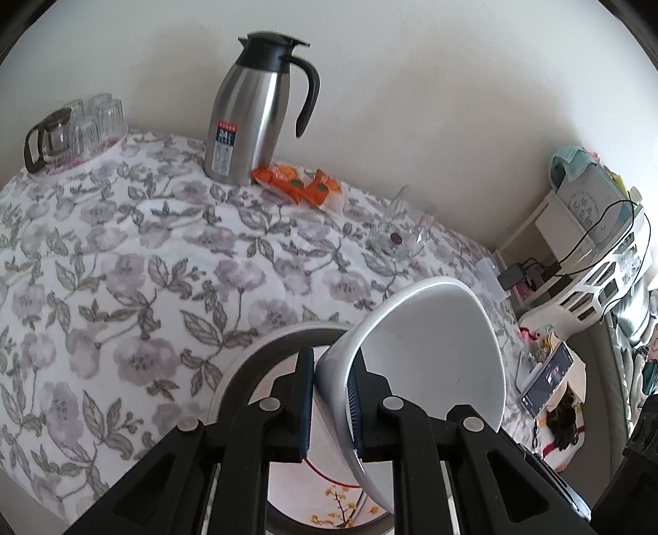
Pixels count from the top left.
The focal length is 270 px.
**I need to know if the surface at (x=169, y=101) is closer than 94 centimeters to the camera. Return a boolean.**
True

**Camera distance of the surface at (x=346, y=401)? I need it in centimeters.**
8.0 centimeters.

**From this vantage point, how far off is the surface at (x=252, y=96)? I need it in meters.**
0.332 meters.

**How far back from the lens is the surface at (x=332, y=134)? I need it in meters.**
0.520 meters.

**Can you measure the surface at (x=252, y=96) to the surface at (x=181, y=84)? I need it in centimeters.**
25.9 centimeters.

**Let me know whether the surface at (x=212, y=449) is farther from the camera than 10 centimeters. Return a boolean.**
False

